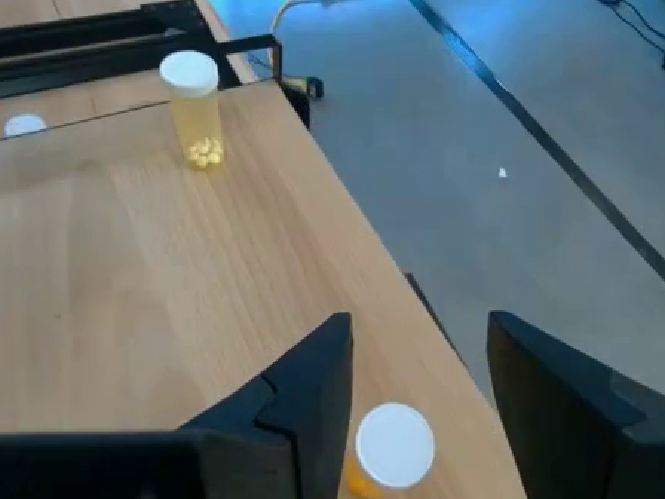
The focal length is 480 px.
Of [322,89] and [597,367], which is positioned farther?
[322,89]

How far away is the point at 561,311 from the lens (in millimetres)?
1399

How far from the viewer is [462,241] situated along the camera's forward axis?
150.8 cm

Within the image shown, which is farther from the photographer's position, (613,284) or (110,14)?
(613,284)

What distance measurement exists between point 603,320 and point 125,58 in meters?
1.419

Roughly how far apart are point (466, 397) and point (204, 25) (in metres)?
0.505

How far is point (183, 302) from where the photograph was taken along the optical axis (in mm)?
242

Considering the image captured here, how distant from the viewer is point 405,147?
170.5cm

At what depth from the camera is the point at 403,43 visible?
2.035m

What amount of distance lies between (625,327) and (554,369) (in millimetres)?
1586

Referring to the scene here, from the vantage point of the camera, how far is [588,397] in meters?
0.063

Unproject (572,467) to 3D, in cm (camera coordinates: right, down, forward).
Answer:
(3.5, 3.2, 6.6)

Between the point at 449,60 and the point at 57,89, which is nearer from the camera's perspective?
the point at 57,89

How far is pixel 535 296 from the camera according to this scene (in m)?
1.418

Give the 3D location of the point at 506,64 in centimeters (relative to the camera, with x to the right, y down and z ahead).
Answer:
(76.9, -81.4, 203.9)

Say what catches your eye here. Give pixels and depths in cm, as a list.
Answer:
- orange bottle (388, 453): 15.4 cm

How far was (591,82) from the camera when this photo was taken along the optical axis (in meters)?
2.037

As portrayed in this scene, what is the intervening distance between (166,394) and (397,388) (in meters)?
0.104
